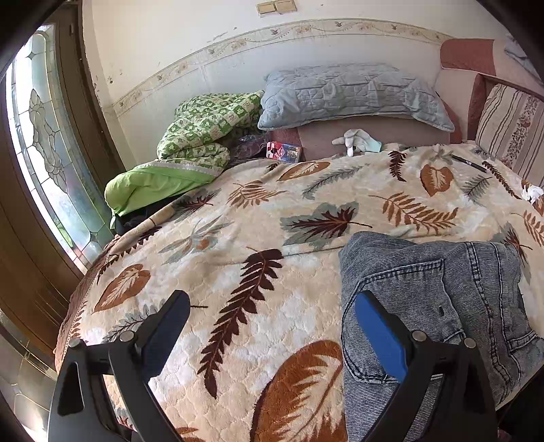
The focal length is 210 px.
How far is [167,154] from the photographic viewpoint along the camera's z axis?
55.7cm

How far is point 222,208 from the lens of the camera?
48.3 centimetres

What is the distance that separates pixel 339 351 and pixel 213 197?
49.9cm

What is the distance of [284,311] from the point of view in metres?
0.23

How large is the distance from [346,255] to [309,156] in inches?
20.20

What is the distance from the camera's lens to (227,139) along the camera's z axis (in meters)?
0.68

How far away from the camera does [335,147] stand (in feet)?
2.06

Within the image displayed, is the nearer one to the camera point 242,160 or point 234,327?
point 234,327

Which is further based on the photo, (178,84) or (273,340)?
(178,84)

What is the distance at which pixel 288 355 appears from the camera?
7.45 inches

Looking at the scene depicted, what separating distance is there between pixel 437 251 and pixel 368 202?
222 millimetres

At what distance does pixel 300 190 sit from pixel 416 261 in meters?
0.34

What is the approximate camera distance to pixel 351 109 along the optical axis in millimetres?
513

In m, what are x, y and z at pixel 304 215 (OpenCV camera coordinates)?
(0.063, -0.036, 0.391)

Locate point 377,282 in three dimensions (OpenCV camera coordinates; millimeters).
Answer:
(102, 46, 180)

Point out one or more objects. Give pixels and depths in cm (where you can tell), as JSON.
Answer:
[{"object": "small red box", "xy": [284, 151], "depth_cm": 65.9}, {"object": "black pen", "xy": [469, 163]}, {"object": "white glove", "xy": [357, 141], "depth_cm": 59.7}, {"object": "grey pillow", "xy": [350, 95], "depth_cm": 48.3}, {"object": "leaf-print blanket", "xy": [272, 211], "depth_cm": 42.7}, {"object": "green quilt", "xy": [200, 136], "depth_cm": 59.3}]

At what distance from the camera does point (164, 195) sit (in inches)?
21.86
